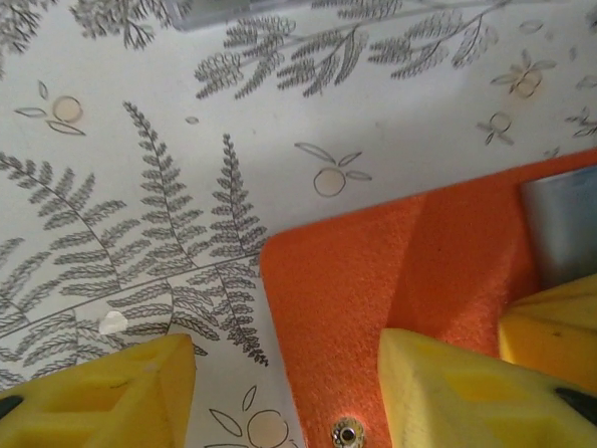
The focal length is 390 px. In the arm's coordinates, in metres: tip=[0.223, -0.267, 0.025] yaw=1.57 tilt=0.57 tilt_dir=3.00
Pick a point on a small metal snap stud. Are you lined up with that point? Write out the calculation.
Small metal snap stud: at (347, 433)
Spot straight below the gripper: (284, 343)
Error right in the picture ≈ 0.016 m
Error up in the picture ≈ -0.023 m
Picture right, in the arm's axes = (cos(yaw), sin(yaw)) = (cos(1.57), sin(1.57)) = (0.001, 1.000)
Picture up, in the arm's axes = (-sin(yaw), cos(yaw)) = (-1.000, 0.001)
Move = error right × picture right + error up × picture up = 0.016 × (0.001, 1.000) + (-0.023) × (-1.000, 0.001) = (0.023, 0.016) m
New position = tip + move = (0.223, -0.267) + (0.023, 0.016) = (0.246, -0.251) m
Length of the move = √(0.023² + 0.016²) = 0.028 m
Lined up (within 0.02 m)? 0.028 ≥ 0.02, so no
